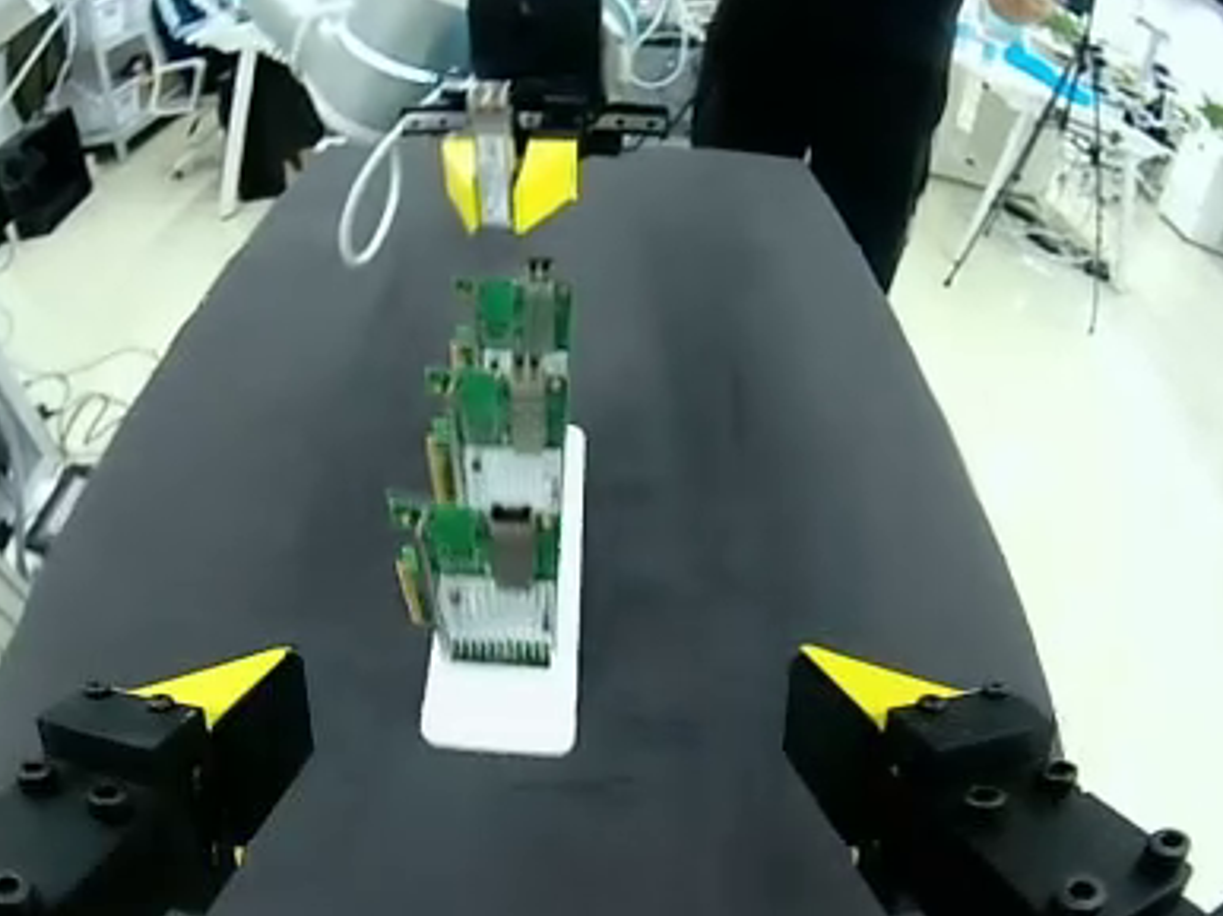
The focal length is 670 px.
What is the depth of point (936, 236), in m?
2.365
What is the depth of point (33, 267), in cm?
219.6
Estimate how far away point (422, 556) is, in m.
0.253
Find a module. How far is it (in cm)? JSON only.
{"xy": [476, 559], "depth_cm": 25.4}
